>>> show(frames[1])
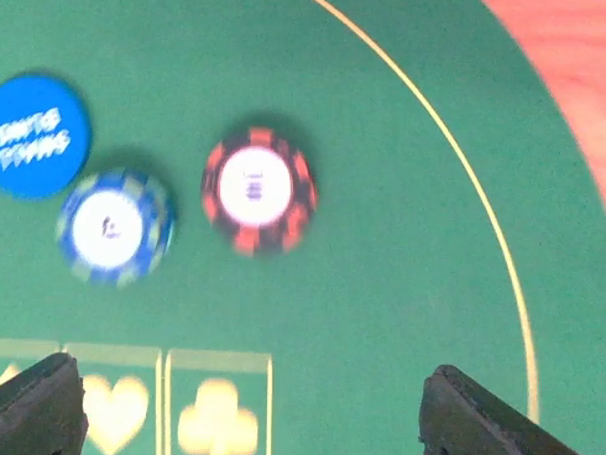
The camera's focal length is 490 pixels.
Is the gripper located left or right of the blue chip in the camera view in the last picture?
Right
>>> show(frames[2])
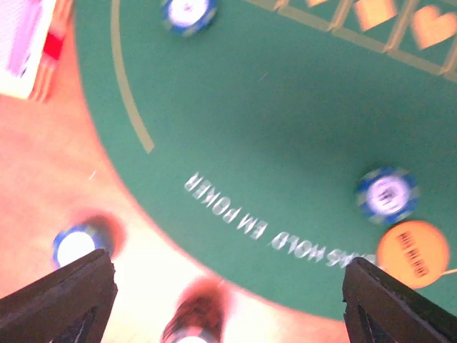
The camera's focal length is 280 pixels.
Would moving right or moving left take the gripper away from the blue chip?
Left
